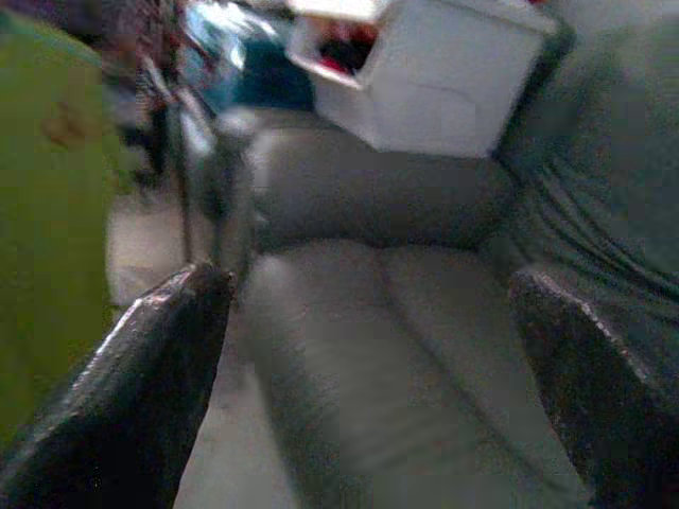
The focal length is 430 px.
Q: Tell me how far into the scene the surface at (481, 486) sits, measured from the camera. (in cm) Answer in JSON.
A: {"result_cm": 44.9}
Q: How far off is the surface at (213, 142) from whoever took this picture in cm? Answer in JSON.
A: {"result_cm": 94.8}
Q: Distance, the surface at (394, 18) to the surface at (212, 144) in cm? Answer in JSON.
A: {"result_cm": 49.4}
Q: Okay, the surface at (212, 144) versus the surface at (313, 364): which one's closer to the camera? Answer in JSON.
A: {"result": "surface at (313, 364)"}
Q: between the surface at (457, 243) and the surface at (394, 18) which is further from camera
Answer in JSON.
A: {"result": "surface at (457, 243)"}
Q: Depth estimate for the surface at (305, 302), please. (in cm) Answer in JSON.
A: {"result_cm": 62.8}
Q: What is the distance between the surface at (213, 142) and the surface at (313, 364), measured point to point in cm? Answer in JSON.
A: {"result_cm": 60.3}
